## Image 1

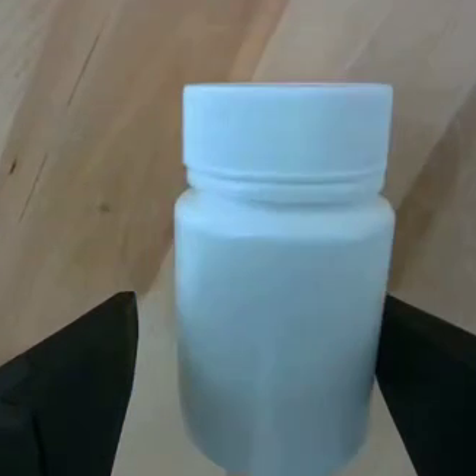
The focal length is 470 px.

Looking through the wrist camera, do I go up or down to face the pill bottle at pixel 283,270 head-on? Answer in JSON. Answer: {"result": "up"}
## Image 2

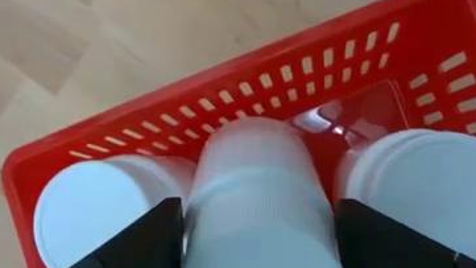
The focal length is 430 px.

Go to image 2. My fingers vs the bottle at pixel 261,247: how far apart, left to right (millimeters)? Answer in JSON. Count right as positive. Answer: {"right_mm": -2}
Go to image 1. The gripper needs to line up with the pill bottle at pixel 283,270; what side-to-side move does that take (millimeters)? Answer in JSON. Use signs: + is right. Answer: {"right_mm": 2}
